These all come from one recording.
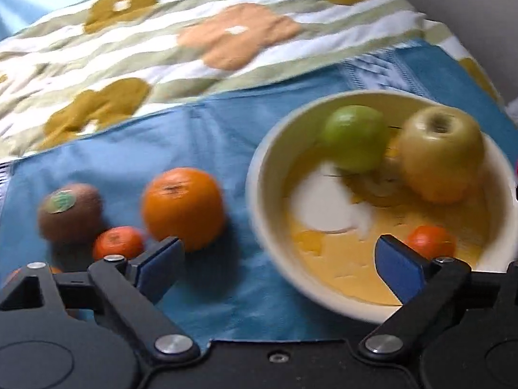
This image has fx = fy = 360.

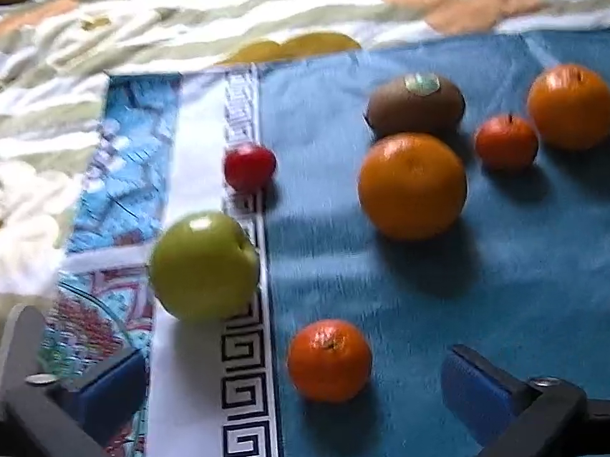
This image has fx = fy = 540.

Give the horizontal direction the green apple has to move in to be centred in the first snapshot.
left
